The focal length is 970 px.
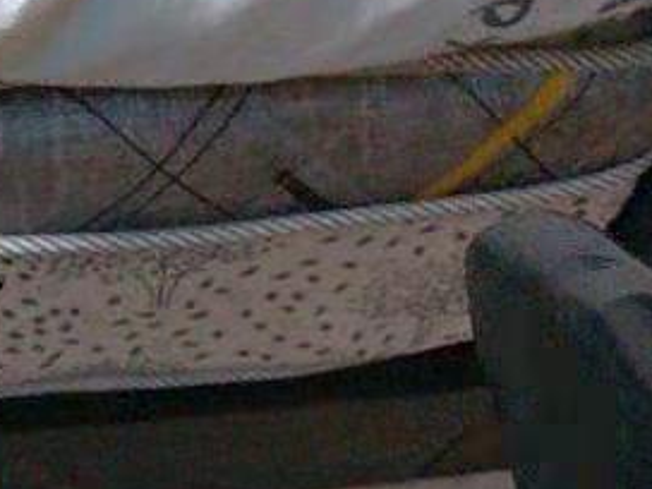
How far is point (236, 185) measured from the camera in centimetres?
37.1

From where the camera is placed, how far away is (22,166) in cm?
33.2

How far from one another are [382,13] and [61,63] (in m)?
0.099

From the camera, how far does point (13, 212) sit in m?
0.346

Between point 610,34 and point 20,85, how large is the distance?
226 mm

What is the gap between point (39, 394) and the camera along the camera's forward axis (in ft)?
1.596

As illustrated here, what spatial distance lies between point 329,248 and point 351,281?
0.113ft

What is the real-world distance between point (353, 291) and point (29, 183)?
6.80 inches

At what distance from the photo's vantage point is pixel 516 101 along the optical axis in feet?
1.288

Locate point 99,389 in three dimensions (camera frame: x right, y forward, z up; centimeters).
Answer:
(-11.5, 48.9, -7.4)

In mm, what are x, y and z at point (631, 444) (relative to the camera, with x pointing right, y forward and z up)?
(21, 75, -14)

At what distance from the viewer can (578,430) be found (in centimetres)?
8.4

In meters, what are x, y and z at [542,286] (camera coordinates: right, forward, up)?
(0.018, 0.089, -0.003)

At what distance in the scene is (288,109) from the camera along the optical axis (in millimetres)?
357

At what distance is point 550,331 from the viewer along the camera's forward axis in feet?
0.289

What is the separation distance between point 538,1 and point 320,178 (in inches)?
4.30

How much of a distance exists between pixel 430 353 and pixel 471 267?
452 mm

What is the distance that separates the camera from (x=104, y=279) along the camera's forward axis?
15.57 inches
